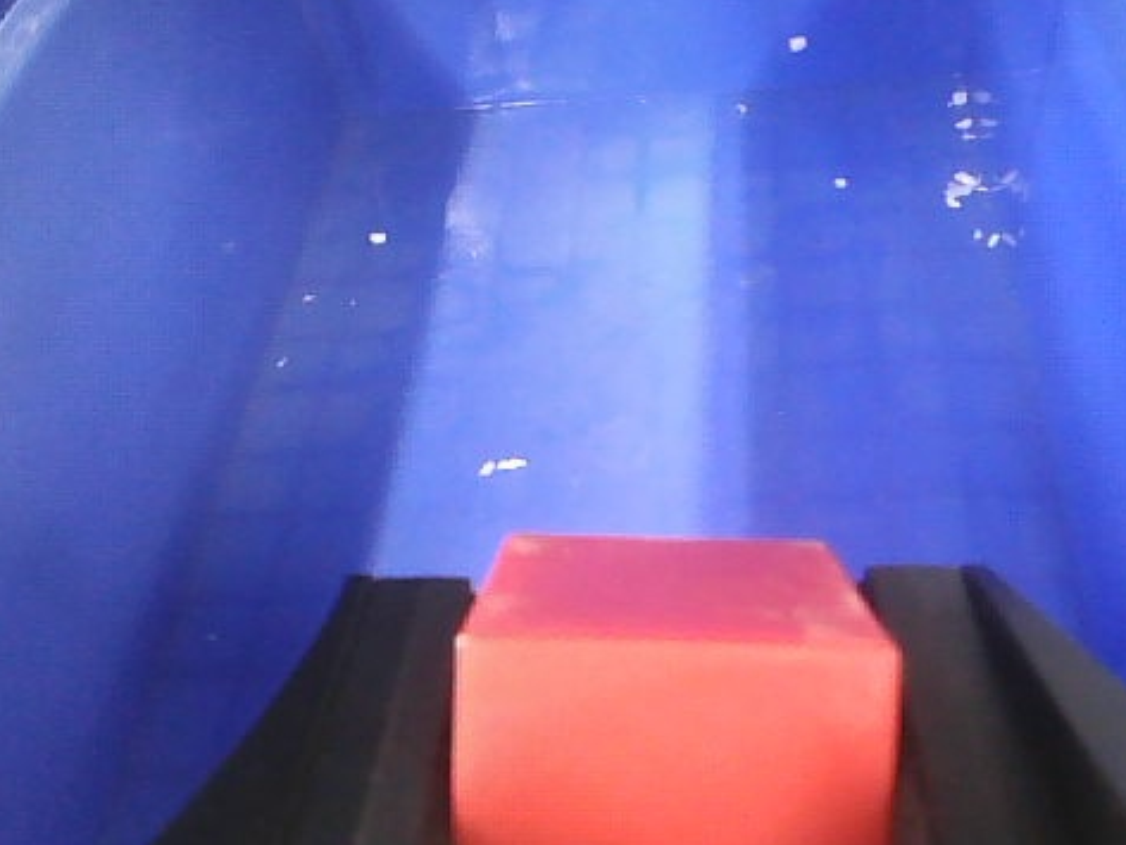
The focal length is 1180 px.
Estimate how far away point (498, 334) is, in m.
0.485
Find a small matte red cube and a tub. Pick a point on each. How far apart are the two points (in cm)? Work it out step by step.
Small matte red cube: at (677, 755), depth ≈ 9.0 cm
Tub: at (120, 282), depth ≈ 39.1 cm
Difference in the image plane ≈ 18.5 cm
Depth difference = 39.1 − 9.0 = 30.1 cm
Distance = √(difference in the image plane² + depth difference²) = √(18.5² + 30.1²) = 35.3 cm
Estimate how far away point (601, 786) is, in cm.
9.0
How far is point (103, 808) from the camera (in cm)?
36.4
